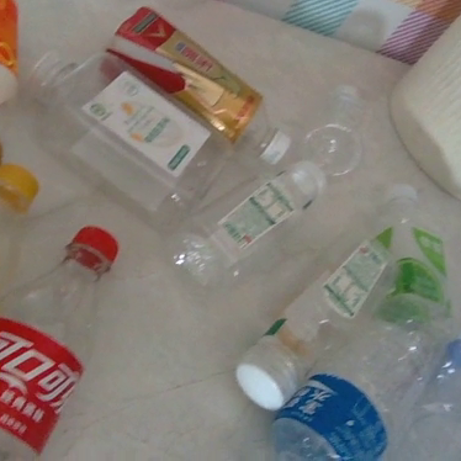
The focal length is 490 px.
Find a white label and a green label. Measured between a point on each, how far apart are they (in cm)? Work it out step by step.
White label: at (137, 128), depth ≈ 36.5 cm
Green label: at (413, 277), depth ≈ 40.7 cm
Difference across the image ≈ 25.6 cm
Depth difference = 40.7 - 36.5 = 4.2 cm
Total distance = sqrt(difference across the image^2 + depth difference^2) = sqrt(25.6^2 + 4.2^2) = 25.9 cm
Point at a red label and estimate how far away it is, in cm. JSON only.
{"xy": [38, 369], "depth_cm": 23.7}
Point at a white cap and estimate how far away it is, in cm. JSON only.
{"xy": [275, 146], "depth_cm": 43.7}
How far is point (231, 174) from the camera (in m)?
0.44
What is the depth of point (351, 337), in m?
0.35
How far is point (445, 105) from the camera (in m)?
0.56
